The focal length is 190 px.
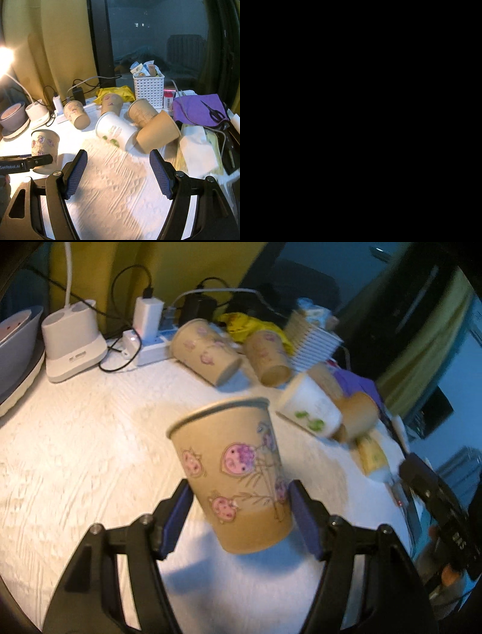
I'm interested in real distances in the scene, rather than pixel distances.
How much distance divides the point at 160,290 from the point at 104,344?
0.376 feet

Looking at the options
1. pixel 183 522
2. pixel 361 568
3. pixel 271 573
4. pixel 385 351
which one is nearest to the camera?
pixel 183 522

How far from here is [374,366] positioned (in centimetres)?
74.0

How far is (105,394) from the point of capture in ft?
0.551

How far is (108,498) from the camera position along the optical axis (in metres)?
0.117

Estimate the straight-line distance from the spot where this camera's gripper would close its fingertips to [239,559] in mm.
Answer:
70

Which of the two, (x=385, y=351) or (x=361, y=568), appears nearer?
(x=361, y=568)

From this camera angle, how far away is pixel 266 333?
10.78 inches

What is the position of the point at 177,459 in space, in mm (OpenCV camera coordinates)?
(-59, 20, 166)

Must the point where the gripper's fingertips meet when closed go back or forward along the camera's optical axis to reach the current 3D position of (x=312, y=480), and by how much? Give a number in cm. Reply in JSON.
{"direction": "forward", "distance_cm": 8.5}

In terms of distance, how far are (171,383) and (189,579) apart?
0.704 feet

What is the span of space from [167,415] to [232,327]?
0.210 metres

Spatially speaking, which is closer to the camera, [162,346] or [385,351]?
[162,346]

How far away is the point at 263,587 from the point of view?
12.3 centimetres

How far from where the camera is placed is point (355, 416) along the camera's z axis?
0.244 meters

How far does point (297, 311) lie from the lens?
0.312 m

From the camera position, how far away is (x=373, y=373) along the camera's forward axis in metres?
0.764

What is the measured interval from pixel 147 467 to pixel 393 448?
369 mm

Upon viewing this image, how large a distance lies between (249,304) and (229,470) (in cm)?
39.2

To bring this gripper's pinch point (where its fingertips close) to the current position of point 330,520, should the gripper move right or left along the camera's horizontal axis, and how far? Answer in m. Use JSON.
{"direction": "right", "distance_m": 0.044}

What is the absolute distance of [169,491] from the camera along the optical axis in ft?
0.478

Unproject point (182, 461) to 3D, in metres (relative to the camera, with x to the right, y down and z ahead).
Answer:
(-0.033, 0.014, 0.102)

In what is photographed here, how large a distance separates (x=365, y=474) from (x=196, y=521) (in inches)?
11.20

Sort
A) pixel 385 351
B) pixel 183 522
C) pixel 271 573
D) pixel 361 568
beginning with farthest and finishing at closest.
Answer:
pixel 385 351 > pixel 361 568 > pixel 271 573 > pixel 183 522

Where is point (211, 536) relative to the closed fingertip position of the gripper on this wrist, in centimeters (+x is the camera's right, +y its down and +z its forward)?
(-2.3, 4.8, 0.7)

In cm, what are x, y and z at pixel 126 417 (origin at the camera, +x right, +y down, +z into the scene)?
(-11.8, -2.0, 16.5)

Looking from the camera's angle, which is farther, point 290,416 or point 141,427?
point 290,416
